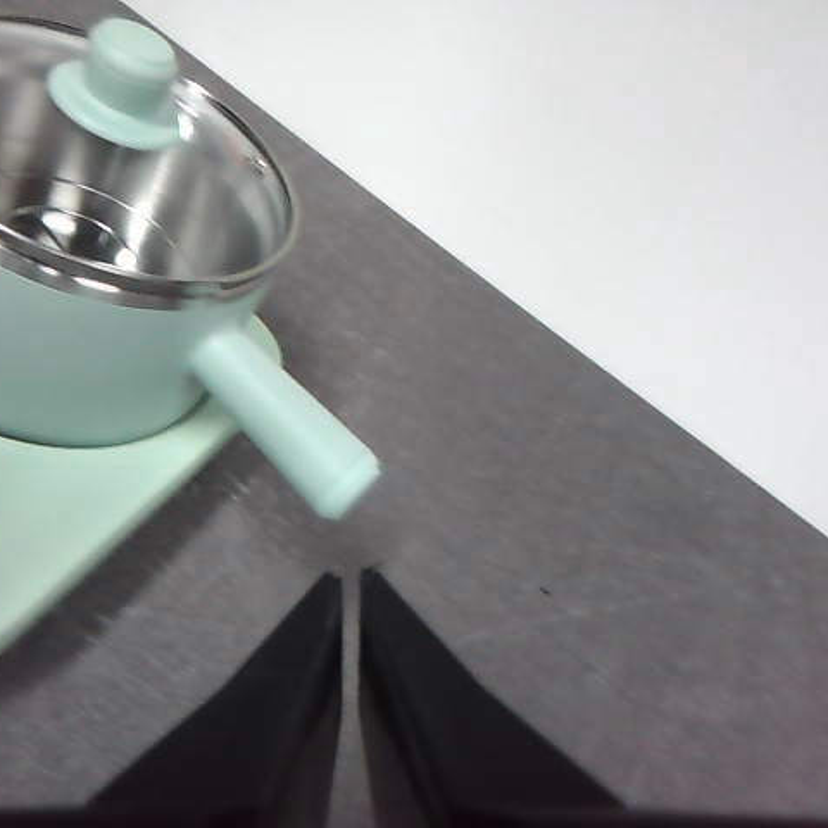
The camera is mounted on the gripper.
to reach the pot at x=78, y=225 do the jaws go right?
No.
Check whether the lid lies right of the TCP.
No.
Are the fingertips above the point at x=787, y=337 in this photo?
No.
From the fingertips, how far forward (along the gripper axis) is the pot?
25.4 centimetres.
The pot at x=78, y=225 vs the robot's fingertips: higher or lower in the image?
Higher.
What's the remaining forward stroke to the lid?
24.7 centimetres.
